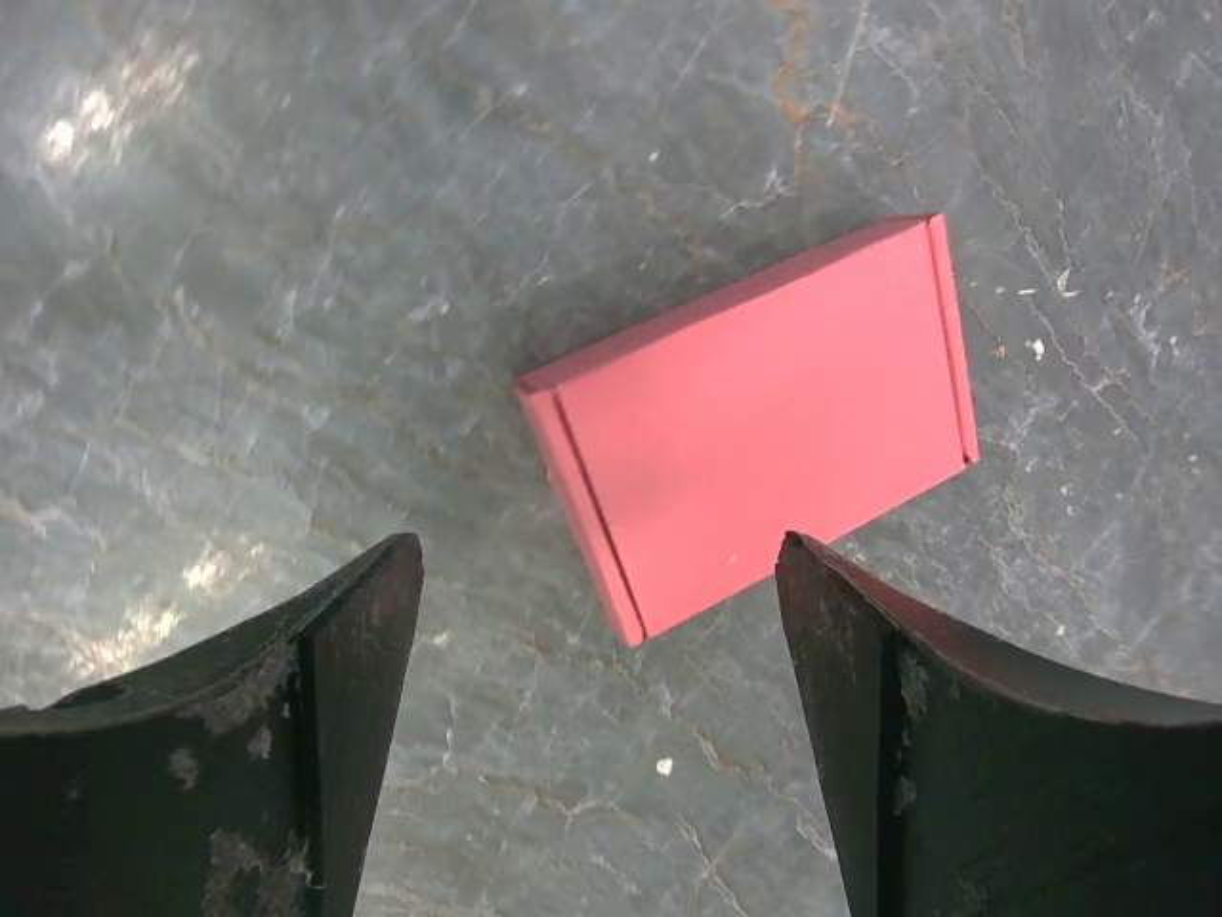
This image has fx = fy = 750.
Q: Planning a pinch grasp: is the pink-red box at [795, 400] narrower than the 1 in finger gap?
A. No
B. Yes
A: A
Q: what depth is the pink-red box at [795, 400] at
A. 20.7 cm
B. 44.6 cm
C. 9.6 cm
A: A
